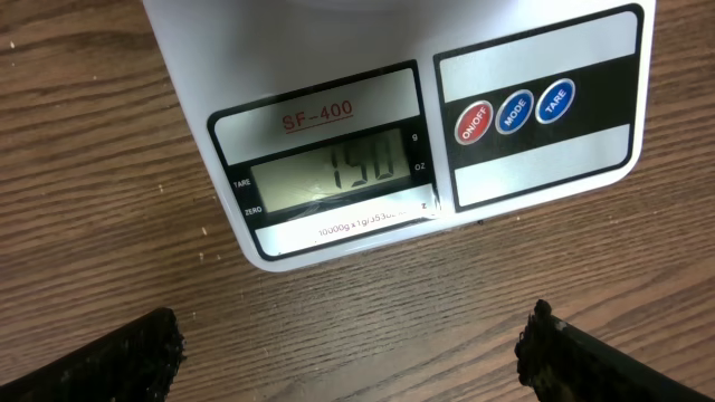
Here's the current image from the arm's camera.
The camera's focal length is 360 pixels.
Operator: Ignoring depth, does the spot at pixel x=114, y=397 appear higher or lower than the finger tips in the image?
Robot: lower
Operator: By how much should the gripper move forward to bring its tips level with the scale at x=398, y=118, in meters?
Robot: 0.047
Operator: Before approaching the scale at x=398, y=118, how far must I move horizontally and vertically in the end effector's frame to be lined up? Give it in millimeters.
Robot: right by 14, up by 44
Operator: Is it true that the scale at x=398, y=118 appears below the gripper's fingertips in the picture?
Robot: no
